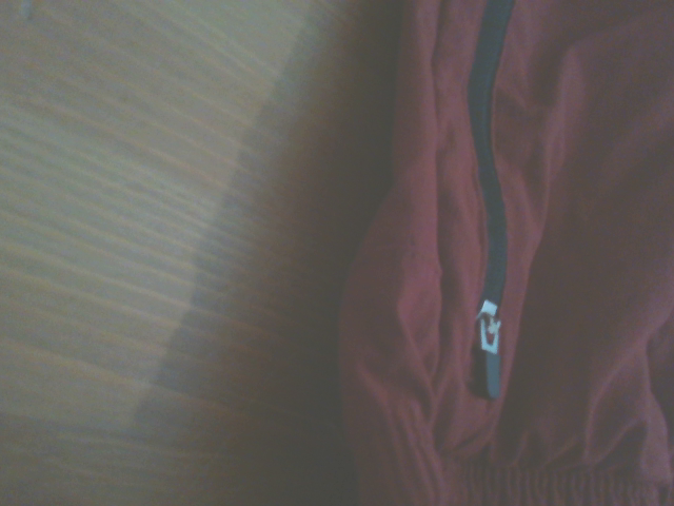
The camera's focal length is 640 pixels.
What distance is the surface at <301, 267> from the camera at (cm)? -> It's roughly 14.2 cm from the lens.
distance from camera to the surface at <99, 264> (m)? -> It's 0.114 m away.
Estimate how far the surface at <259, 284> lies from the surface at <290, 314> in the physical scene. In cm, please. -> About 1.0 cm.
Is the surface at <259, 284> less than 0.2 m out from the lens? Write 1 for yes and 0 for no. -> 1
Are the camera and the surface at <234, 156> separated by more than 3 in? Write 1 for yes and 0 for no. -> 1
